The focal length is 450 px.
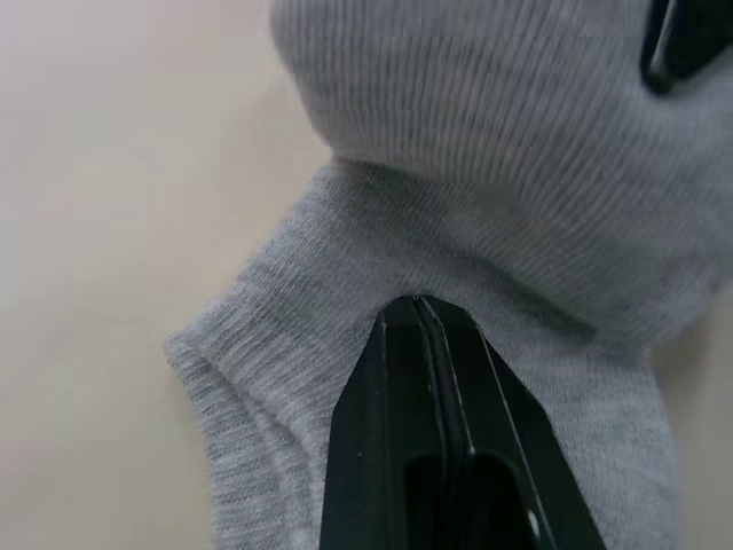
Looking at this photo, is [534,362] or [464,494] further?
[534,362]

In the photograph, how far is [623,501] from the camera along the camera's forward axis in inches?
3.01

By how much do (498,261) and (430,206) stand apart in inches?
0.67

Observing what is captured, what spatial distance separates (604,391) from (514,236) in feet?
0.120

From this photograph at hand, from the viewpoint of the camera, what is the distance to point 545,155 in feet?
0.208

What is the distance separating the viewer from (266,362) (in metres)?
0.088

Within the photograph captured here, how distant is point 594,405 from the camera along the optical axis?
0.085 metres

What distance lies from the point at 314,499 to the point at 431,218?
0.182ft

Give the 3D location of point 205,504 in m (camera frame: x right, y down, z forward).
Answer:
(-0.027, 0.040, 0.076)

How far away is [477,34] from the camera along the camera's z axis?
0.057 metres

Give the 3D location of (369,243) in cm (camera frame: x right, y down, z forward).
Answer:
(0.1, -0.6, 9.0)

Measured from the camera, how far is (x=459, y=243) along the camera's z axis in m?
0.088

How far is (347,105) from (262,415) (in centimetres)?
5.8

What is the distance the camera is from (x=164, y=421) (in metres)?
0.085

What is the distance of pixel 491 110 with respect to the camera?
6.2cm

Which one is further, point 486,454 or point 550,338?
point 550,338

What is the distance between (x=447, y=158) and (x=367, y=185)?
2.0 centimetres

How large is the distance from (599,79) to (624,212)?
0.064ft

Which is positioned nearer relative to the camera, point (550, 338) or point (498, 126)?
point (498, 126)

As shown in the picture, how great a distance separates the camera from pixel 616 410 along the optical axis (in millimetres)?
84

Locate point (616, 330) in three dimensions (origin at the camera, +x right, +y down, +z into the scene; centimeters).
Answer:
(4.8, 1.1, 8.4)
